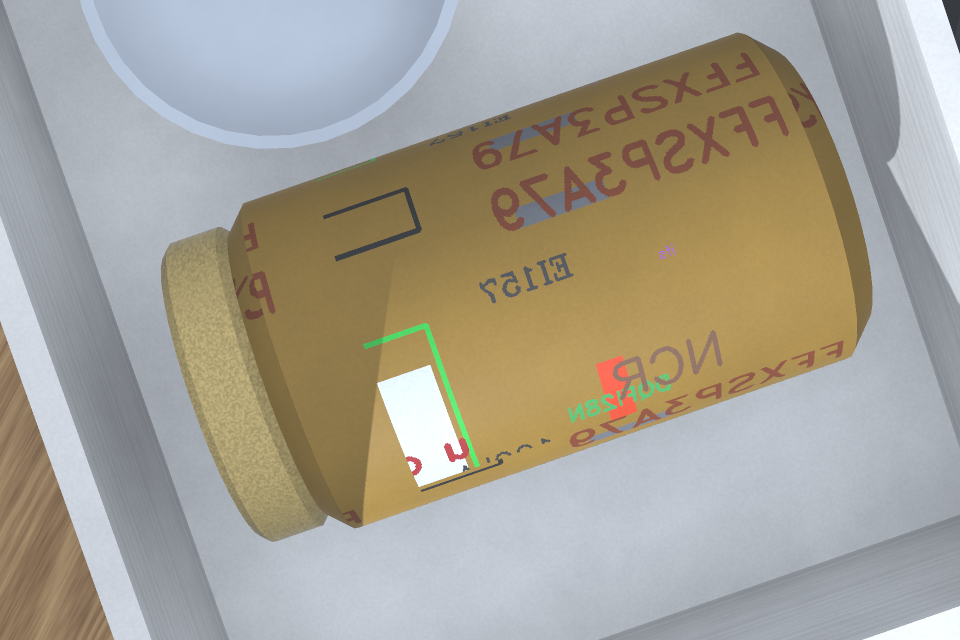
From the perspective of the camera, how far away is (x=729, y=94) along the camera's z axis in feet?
1.11

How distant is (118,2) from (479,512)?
15.0 centimetres

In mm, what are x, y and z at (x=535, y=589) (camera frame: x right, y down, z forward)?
(14, 67, 409)

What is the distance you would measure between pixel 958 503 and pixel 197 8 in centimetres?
22.2

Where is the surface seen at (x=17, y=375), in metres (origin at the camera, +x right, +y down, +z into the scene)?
(-0.114, 0.014, 0.409)

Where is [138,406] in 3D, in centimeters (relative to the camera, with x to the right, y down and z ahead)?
(-8.2, 2.1, 39.8)

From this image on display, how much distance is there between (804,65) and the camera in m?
0.41

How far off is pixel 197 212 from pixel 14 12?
0.215ft

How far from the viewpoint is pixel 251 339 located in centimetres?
33.6

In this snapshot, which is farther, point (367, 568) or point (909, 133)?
point (367, 568)

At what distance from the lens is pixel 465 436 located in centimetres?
34.0

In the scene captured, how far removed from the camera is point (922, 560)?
0.38m

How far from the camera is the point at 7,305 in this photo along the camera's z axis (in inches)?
13.12

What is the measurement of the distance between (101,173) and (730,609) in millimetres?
185

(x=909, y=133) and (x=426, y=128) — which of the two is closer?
(x=909, y=133)

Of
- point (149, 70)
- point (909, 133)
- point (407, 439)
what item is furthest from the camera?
point (149, 70)

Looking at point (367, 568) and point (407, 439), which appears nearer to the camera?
point (407, 439)

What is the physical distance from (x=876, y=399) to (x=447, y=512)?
0.11 metres

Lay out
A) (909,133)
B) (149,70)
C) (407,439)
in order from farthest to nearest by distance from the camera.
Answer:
(149,70), (909,133), (407,439)

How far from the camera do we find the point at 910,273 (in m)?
0.40

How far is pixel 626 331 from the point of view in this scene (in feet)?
1.09

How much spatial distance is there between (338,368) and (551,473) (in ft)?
0.31

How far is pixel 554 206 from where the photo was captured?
1.092 ft
